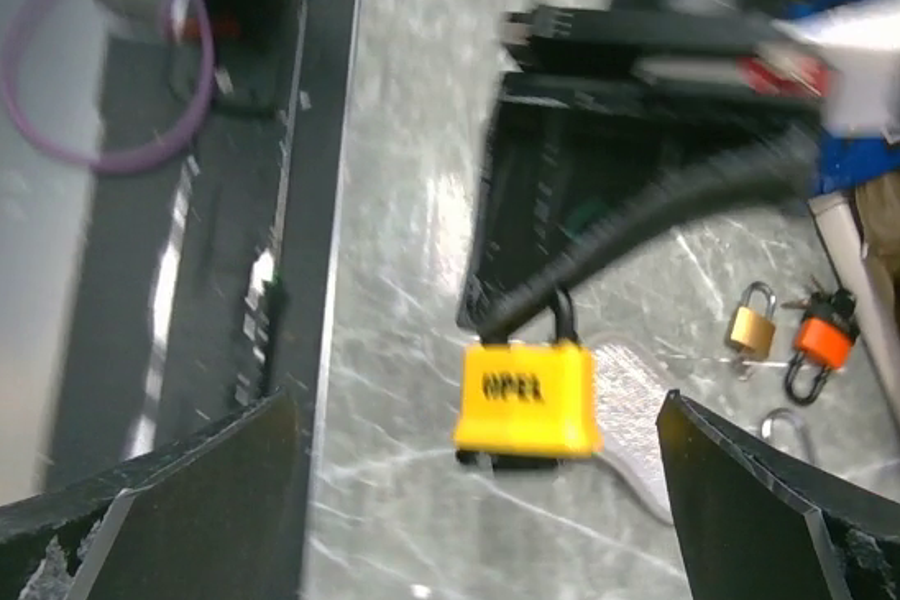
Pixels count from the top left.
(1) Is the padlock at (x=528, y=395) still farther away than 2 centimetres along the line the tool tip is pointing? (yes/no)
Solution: yes
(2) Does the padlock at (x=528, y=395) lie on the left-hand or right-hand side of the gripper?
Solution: right
